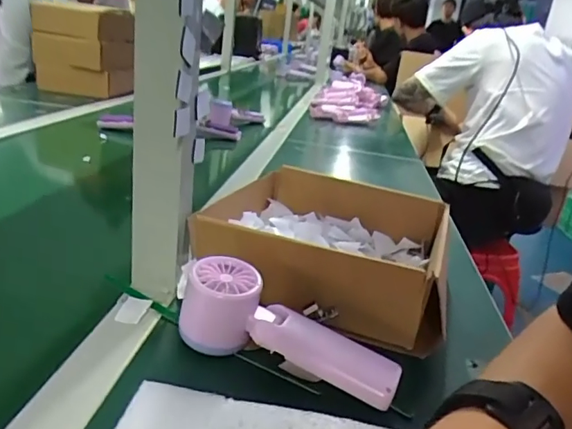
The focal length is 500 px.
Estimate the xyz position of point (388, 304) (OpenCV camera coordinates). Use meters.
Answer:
(0.081, 0.071, 0.395)

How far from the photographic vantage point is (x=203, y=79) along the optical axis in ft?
6.320

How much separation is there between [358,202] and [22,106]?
36.15 inches

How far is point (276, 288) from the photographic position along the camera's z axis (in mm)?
419

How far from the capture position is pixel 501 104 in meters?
1.322

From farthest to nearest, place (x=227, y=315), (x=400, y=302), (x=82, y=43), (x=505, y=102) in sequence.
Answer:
(x=505, y=102) → (x=82, y=43) → (x=400, y=302) → (x=227, y=315)

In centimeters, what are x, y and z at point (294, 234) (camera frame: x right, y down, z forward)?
(0.9, 2.1, 54.0)

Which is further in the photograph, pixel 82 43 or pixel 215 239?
pixel 82 43

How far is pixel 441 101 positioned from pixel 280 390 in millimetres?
1337

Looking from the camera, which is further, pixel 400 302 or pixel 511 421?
pixel 400 302

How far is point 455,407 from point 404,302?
127 mm

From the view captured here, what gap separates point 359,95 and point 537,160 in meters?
0.630

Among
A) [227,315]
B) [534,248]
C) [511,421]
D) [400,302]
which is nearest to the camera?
[511,421]

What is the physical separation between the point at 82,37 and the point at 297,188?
0.798 metres

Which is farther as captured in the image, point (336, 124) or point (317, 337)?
point (336, 124)

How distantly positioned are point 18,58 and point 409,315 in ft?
4.814

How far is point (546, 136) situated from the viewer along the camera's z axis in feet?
4.405

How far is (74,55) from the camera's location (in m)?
1.172

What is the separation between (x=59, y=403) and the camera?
30.6 centimetres

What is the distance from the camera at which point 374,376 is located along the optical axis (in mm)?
342

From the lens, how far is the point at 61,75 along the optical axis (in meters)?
1.260

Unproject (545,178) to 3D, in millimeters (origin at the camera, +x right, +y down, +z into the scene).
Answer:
(733, -103, 1416)

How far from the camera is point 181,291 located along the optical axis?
0.447 m
